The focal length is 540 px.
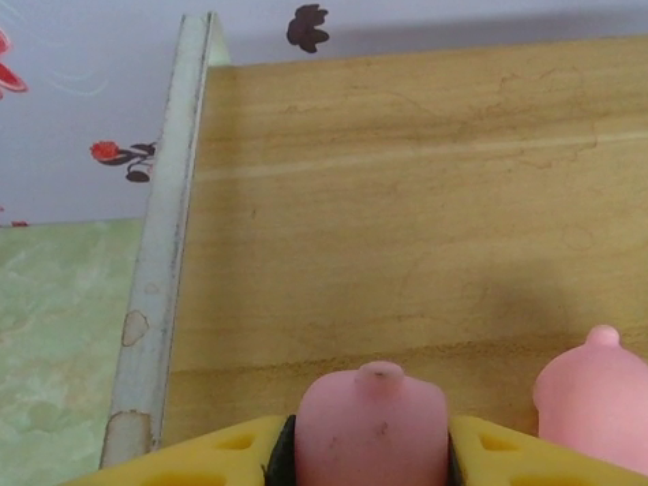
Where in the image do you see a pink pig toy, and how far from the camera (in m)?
(371, 421), 0.076 m

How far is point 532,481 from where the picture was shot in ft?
0.23

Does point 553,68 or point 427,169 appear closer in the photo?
point 427,169

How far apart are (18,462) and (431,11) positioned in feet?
1.65

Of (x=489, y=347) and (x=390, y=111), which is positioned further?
(x=390, y=111)

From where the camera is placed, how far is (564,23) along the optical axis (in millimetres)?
401

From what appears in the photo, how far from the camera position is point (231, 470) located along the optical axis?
0.07 m

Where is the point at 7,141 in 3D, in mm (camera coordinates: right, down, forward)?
(-287, -93, 504)

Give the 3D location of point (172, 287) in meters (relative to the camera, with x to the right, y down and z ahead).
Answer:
(-0.038, 0.011, 0.137)

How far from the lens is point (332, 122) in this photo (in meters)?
0.19

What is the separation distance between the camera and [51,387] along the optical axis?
50.8 cm

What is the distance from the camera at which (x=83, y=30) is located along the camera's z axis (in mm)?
409

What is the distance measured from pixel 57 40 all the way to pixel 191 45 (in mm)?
291

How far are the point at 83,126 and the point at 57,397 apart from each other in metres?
0.25

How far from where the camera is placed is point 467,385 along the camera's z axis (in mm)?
139

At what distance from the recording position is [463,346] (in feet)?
0.48

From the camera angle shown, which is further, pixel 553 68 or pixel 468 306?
pixel 553 68

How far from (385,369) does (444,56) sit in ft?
0.53
